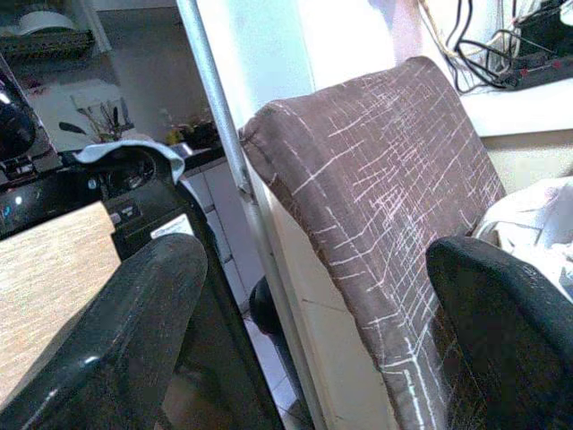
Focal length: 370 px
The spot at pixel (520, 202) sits 0.348m from the camera.
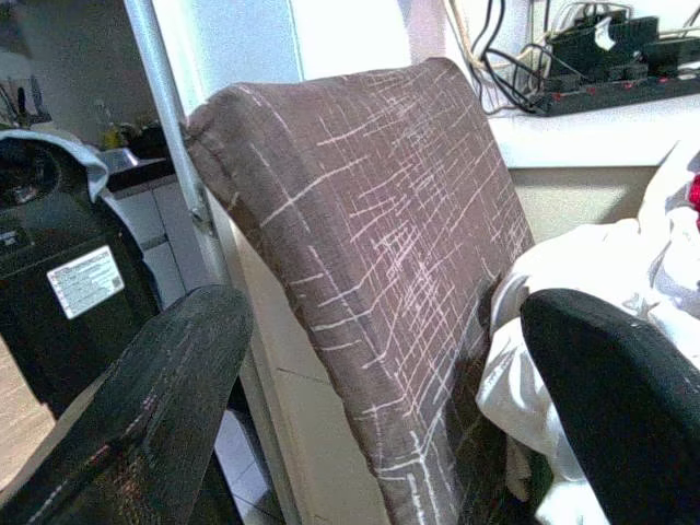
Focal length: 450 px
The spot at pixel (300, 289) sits 0.248m from the camera.
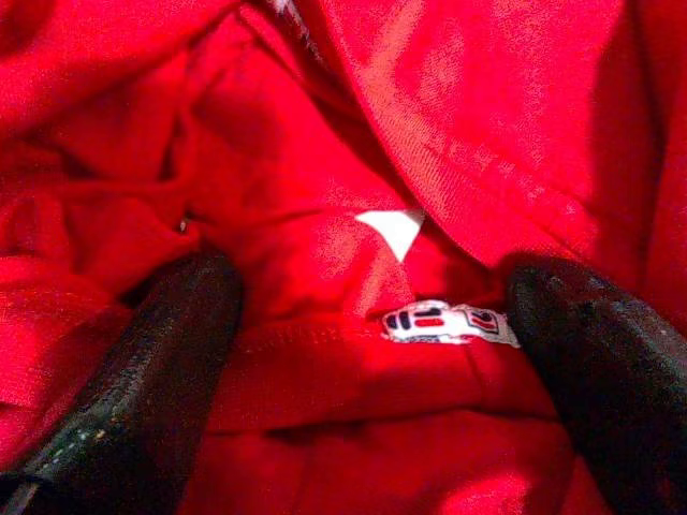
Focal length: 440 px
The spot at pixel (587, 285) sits 0.080m from the camera.
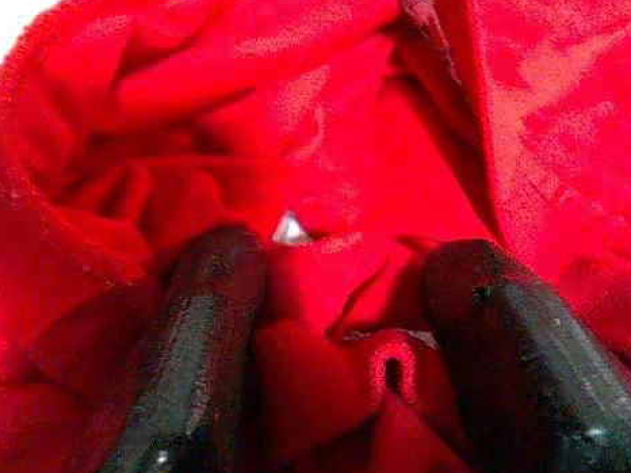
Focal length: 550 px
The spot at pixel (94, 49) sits 0.083m from the camera.
